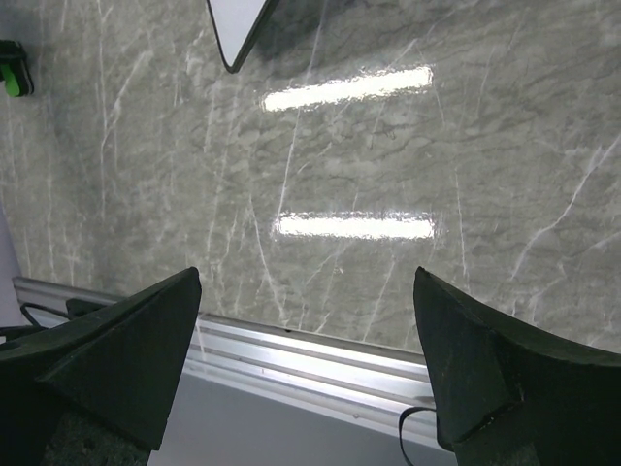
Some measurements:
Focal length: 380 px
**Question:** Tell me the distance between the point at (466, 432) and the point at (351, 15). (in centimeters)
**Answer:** 30.8 centimeters

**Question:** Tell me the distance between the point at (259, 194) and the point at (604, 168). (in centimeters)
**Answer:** 28.9 centimeters

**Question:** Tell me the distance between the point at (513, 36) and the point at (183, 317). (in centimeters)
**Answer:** 27.2 centimeters

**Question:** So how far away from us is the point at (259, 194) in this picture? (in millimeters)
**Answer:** 394 millimeters

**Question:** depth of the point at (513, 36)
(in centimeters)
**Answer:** 25.6 centimeters

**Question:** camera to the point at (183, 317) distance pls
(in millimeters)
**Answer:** 132 millimeters

